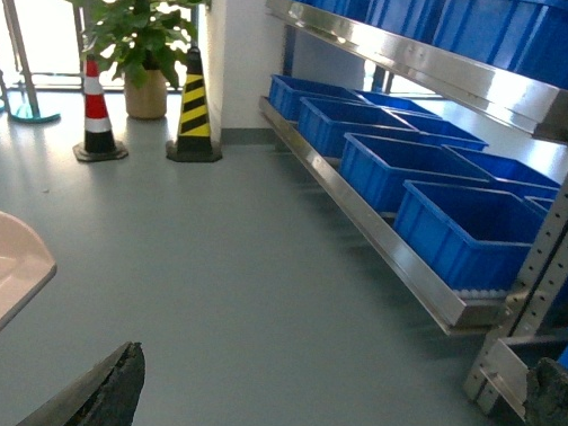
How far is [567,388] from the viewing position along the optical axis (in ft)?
0.278

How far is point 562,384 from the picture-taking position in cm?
8.6

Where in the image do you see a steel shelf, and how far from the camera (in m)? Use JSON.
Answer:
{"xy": [387, 240], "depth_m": 1.479}

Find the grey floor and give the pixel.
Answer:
(265,290)

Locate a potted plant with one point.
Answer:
[140, 19]

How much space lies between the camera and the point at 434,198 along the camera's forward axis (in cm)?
151.2

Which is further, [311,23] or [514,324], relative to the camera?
[311,23]

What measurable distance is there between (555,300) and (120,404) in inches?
47.55

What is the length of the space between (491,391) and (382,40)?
1.105 metres

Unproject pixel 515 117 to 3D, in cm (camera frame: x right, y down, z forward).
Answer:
(49.5, -20.3, 98.1)

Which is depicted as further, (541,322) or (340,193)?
(340,193)

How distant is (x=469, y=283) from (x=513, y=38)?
623 mm

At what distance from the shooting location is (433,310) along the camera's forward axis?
1261 millimetres

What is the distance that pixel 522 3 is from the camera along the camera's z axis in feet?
3.231

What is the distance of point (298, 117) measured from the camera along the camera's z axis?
7.712 ft

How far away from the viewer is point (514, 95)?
3.208ft

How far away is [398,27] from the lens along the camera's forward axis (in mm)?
1422

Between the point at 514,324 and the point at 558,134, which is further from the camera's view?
the point at 514,324

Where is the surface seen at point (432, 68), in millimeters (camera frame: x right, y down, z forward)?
(393, -384, 1219)
